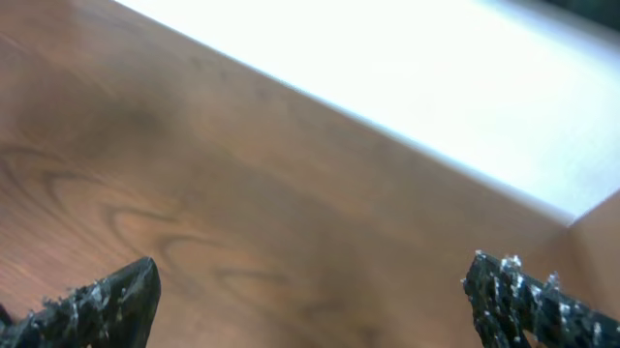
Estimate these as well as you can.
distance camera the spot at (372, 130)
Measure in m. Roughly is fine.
0.85 metres
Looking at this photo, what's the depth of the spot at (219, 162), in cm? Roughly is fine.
61 centimetres
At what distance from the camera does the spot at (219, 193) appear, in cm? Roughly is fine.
56 centimetres
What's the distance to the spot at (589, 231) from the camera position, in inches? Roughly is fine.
31 inches
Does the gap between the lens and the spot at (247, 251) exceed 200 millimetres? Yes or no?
yes
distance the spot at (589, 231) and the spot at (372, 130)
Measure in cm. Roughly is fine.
60 centimetres
